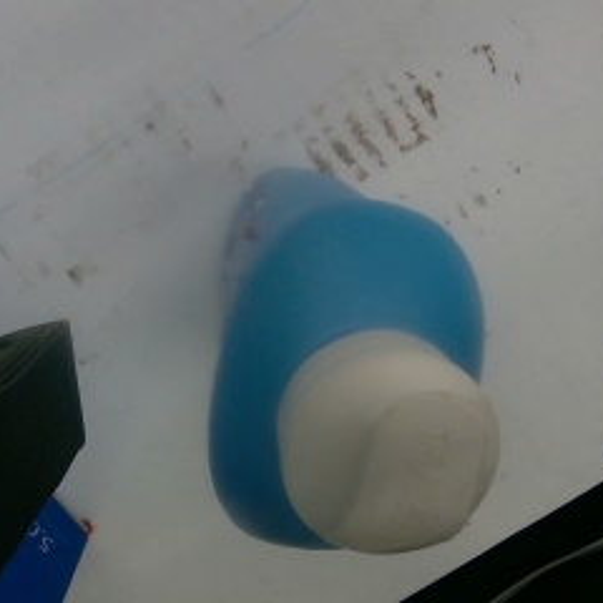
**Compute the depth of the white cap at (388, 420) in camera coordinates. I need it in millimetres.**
68 millimetres

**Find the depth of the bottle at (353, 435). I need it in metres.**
0.071 metres

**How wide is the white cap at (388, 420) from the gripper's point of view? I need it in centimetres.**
3.1 centimetres

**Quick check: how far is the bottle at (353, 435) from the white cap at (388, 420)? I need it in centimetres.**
0.6 centimetres

